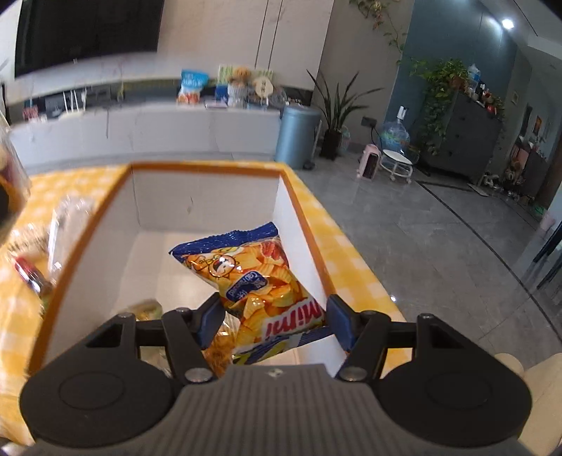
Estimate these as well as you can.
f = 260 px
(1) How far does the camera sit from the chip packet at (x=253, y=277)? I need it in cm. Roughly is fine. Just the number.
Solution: 12
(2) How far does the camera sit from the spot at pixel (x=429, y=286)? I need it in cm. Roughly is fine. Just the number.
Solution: 104
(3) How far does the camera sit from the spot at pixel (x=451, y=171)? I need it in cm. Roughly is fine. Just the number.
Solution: 243
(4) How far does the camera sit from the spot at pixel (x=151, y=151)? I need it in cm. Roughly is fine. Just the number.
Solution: 160
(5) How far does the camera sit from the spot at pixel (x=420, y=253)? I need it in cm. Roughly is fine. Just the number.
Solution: 123
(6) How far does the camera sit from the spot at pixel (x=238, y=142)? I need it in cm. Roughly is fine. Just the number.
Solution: 175
